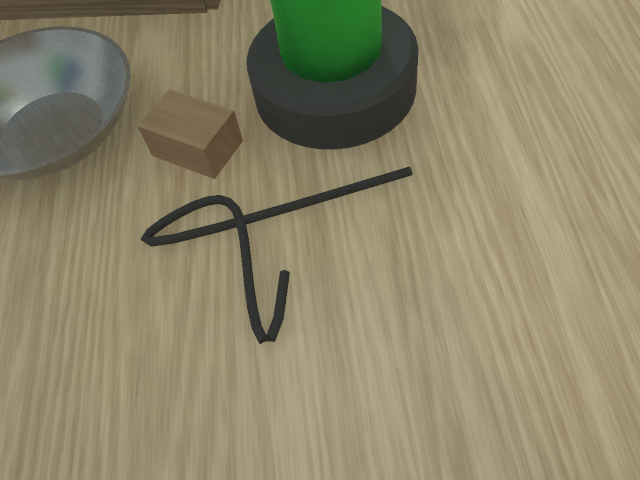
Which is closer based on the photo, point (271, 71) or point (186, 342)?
point (186, 342)

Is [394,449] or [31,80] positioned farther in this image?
[31,80]

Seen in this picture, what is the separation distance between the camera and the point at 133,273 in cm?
31.6

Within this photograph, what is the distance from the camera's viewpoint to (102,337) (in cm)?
29.8

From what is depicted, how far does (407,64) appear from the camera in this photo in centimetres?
33.2

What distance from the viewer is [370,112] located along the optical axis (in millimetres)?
326

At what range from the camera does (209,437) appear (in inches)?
10.49

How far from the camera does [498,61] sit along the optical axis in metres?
0.376

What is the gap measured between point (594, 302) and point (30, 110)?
1.132 ft

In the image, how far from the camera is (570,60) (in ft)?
1.215

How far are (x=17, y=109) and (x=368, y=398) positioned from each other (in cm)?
28.7

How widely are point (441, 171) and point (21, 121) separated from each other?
260mm

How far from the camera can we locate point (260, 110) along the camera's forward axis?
35.3cm

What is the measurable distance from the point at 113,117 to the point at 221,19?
13.2cm

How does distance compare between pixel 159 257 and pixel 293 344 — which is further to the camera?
pixel 159 257

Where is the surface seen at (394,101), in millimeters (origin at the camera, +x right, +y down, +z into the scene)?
(41, -75, 331)

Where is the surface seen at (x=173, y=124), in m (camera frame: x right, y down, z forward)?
(-0.081, -0.064, 0.337)

